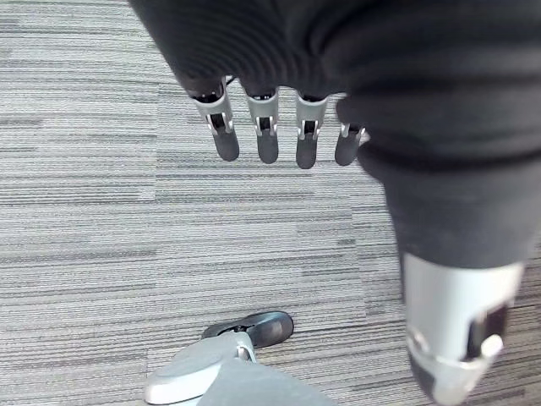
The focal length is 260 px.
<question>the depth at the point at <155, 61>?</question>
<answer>69.9 centimeters.</answer>
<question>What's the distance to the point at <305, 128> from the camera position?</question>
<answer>17.3 centimeters.</answer>
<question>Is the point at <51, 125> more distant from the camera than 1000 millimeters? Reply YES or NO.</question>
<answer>NO.</answer>
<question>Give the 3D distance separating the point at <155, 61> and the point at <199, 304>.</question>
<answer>63.3 centimeters.</answer>
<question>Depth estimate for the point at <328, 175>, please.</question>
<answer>68.7 centimeters.</answer>
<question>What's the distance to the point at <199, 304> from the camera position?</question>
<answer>58.1 centimeters.</answer>
